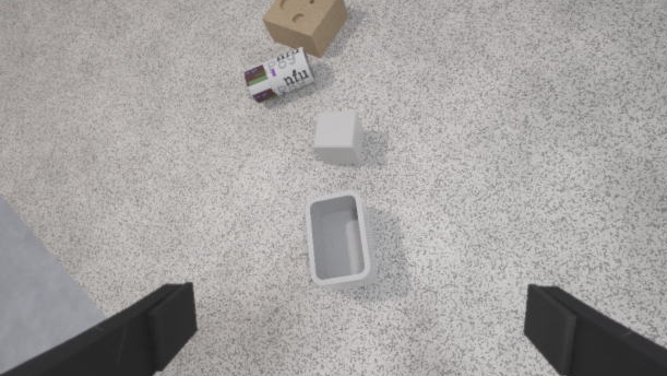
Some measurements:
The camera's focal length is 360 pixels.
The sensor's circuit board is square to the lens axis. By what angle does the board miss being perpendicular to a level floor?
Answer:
63 degrees
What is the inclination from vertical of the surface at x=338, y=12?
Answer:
0 degrees
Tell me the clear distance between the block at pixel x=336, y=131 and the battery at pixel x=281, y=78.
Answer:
5 centimetres
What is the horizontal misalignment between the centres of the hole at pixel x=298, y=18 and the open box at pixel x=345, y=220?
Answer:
23 centimetres
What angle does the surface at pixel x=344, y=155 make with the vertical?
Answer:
0 degrees
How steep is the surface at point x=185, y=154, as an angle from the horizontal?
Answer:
0 degrees
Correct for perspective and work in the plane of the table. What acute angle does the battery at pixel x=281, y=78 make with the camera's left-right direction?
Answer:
15 degrees
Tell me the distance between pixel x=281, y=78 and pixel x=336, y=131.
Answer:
9 centimetres
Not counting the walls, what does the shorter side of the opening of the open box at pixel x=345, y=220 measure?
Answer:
4 centimetres
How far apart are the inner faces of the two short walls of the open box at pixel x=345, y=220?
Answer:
6 centimetres
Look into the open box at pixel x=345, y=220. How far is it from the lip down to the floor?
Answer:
3 centimetres
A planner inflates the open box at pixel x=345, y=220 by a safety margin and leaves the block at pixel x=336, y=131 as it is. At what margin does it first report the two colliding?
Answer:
4 centimetres
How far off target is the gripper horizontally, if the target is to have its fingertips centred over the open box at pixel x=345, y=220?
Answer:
8 centimetres
